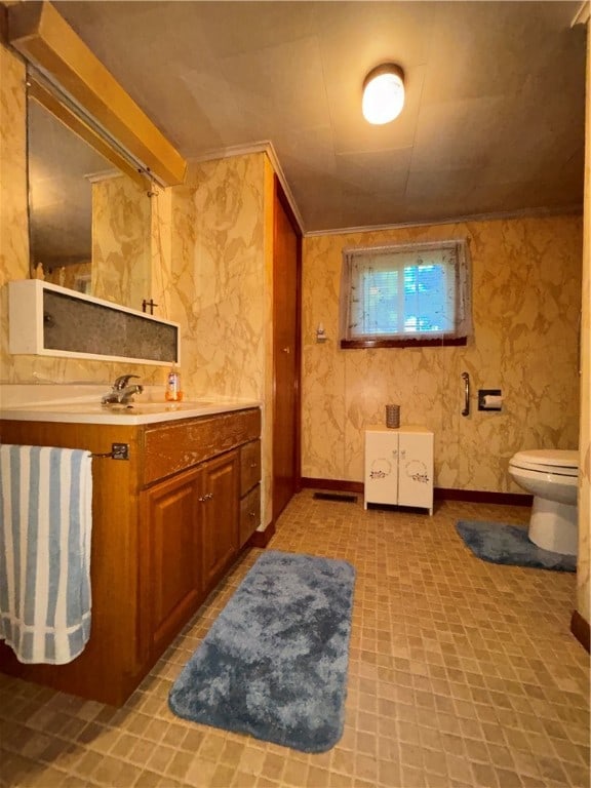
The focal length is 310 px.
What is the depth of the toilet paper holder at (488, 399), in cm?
265.0
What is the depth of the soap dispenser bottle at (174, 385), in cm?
180.8
